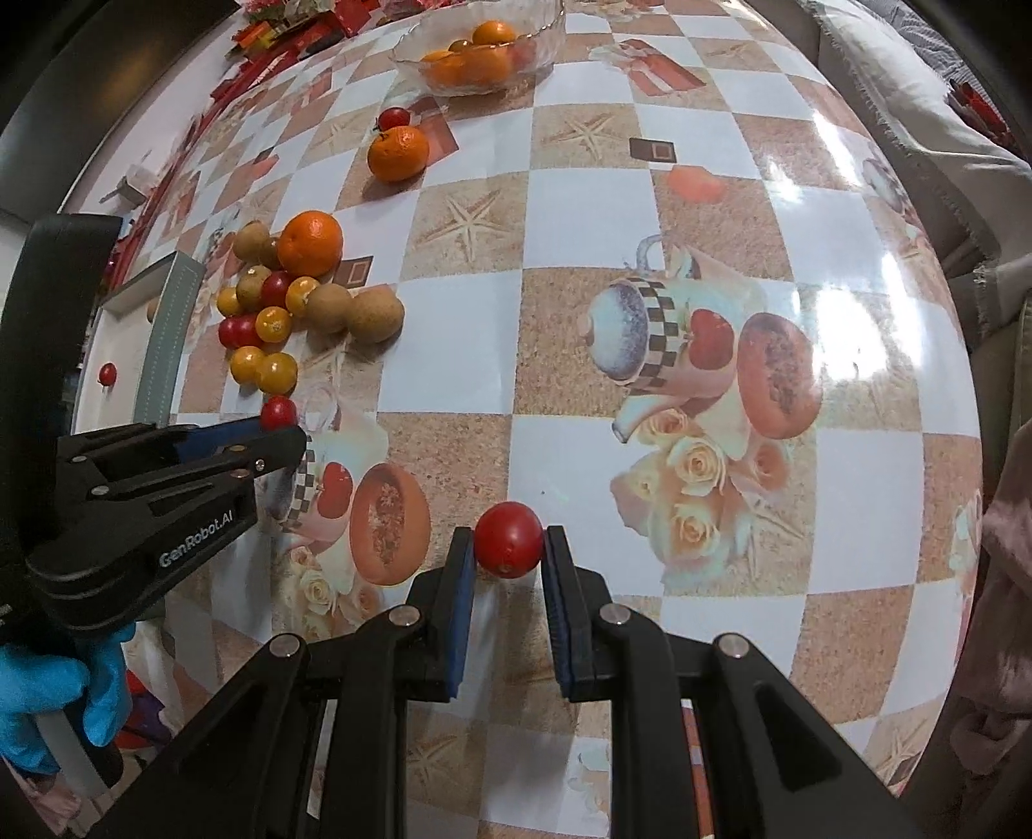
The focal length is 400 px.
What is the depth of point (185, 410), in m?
0.215
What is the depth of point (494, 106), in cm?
18.9
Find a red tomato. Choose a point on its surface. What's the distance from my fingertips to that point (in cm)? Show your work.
Where the fingertips would meet: pixel (510, 549), depth ≈ 12.9 cm
Red tomato: pixel (507, 534), depth ≈ 10.7 cm
Ahead = object depth − fingertip depth = 10.7 − 12.9 = -2.2 cm
Right of the fingertips ≈ -0.1 cm
Down from the fingertips ≈ -1.1 cm
Straight-line distance = √(ahead² + right² + down²) = √((-2.2)² + (-0.1)² + (-1.1)²) = 2.5 cm
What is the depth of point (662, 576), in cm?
13.2
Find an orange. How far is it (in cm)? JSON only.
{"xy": [309, 248], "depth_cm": 16.9}
